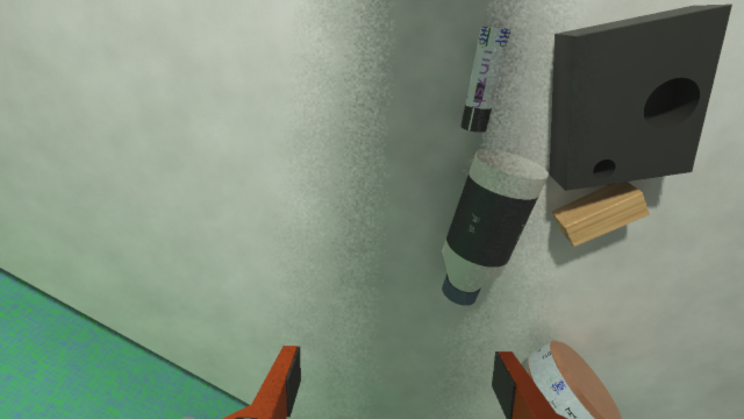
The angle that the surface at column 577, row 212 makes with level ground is 90 degrees.
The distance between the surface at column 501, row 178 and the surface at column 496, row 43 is 83 mm.
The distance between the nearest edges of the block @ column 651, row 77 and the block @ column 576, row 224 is 13 mm.
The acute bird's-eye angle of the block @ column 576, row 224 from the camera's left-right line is 33 degrees.
